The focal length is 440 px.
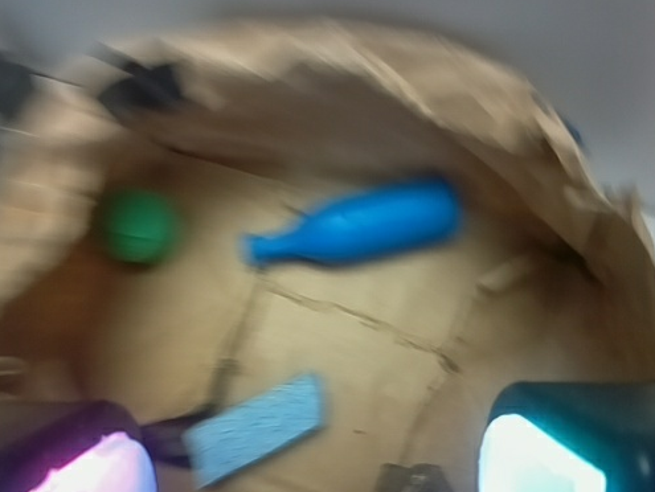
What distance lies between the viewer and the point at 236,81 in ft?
0.58

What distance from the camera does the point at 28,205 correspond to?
15.3cm

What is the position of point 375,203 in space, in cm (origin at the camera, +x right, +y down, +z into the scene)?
(2.5, -2.3, 23.4)

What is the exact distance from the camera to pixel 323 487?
0.707 ft

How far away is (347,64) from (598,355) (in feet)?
0.60

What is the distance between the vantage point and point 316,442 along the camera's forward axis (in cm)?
22.1

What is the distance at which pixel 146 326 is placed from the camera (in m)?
0.24

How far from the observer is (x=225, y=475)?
21.3 centimetres

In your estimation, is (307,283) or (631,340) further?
(307,283)

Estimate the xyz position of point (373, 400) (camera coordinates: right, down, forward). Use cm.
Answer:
(2.5, 8.1, 22.7)

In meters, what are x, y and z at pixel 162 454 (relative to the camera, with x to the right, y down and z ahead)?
(-0.085, 0.107, 0.211)

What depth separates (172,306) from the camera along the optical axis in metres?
0.24

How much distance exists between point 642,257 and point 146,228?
0.21 meters

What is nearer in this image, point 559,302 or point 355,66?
point 355,66

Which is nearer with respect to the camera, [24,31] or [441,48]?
[441,48]

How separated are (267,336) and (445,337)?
96 millimetres

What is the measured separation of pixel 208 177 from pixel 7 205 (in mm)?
120

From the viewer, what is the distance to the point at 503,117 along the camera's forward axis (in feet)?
0.53

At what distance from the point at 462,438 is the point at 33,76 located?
36.6 cm

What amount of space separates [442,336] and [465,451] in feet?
0.20

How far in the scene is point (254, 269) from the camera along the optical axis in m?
0.25
